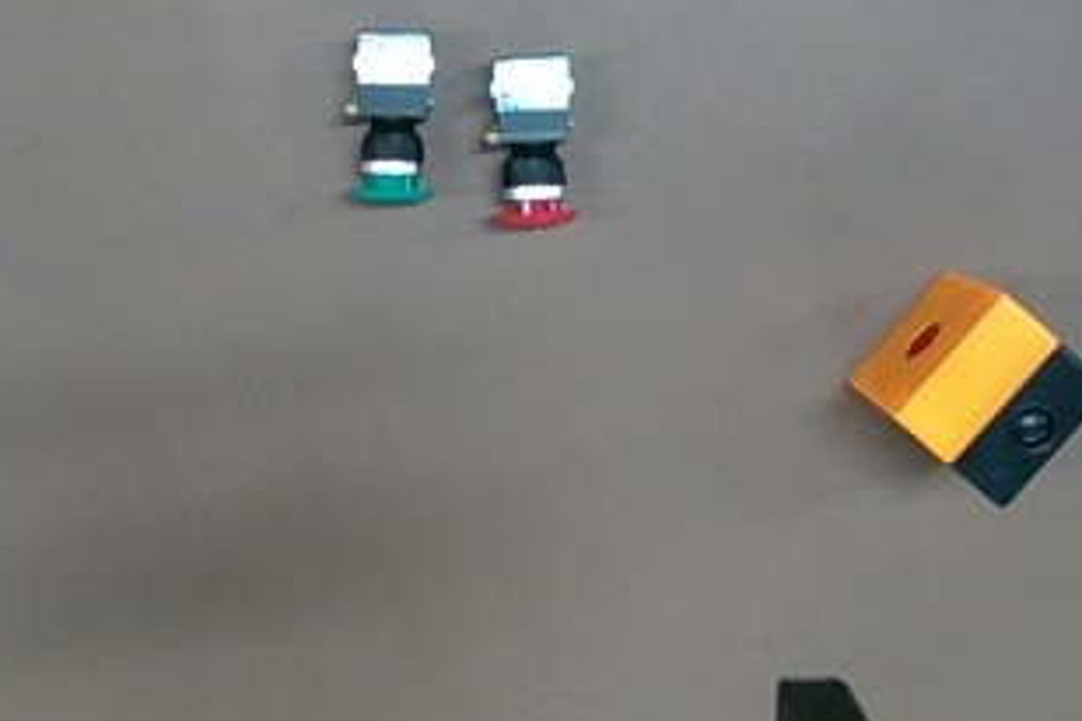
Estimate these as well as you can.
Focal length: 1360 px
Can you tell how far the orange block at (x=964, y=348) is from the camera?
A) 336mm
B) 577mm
B)
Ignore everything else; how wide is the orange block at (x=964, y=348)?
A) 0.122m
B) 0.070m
B)
